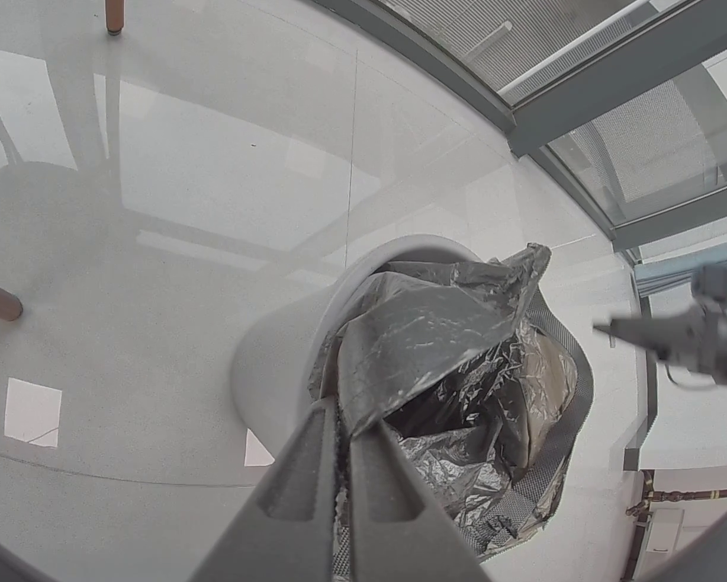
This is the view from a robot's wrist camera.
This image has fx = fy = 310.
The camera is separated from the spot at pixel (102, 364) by 9.5 inches.
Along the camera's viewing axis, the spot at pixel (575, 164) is 41.8 inches out.
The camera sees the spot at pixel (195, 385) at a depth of 11.8 inches.
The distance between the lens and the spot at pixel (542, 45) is 25.6 inches.
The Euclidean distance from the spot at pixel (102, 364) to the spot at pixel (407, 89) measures 29.1 inches.
